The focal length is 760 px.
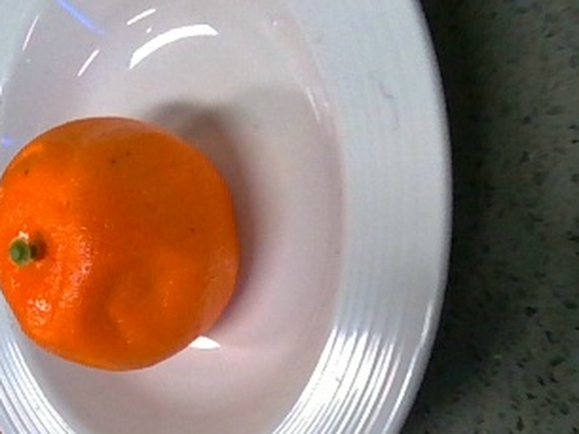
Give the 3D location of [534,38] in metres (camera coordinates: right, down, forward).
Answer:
(0.056, -0.041, 0.180)

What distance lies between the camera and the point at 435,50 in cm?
19.7

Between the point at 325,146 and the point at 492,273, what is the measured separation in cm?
5.9

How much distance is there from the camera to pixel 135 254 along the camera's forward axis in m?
0.197

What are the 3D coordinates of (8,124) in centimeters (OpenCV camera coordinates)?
(-10.0, -3.3, 27.3)

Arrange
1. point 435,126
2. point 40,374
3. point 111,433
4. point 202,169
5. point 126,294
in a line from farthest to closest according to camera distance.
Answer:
point 40,374
point 111,433
point 202,169
point 126,294
point 435,126

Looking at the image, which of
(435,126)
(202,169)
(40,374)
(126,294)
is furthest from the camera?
(40,374)

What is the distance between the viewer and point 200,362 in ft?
0.798

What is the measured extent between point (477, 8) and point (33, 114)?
0.159 m

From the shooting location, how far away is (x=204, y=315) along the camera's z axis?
218 mm

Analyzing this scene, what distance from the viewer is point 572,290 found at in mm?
174

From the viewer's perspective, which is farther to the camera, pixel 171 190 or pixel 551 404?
pixel 171 190

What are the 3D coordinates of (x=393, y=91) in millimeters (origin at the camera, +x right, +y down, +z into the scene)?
(22, -26, 167)

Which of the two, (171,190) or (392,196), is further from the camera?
(171,190)

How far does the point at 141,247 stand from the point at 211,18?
0.258 ft

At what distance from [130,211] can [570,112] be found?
0.358 feet

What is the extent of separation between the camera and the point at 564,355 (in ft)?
0.575

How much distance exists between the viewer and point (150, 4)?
0.247 m

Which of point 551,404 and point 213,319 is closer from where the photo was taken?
point 551,404

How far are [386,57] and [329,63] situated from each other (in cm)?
1.7

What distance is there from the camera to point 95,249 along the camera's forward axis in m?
0.194

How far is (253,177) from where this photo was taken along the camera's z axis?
23.3 cm
